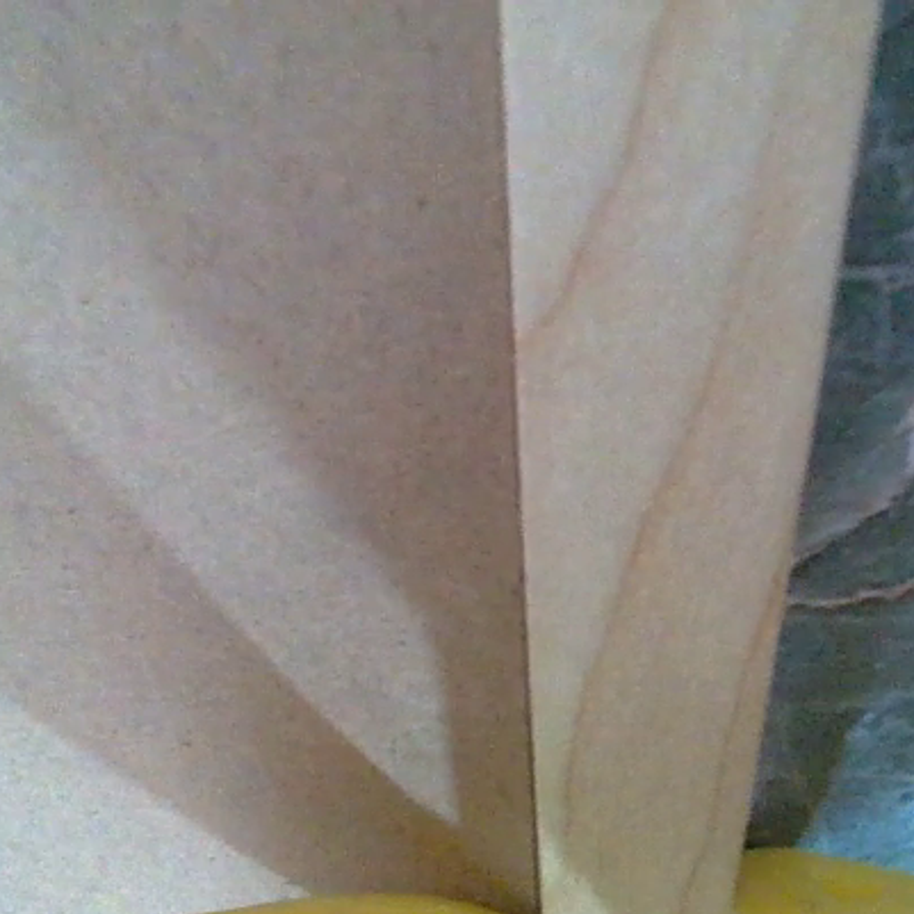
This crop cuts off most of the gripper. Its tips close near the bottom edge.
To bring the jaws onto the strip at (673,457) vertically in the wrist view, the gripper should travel 5 centimetres up.
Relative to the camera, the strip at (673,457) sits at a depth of 5 centimetres.
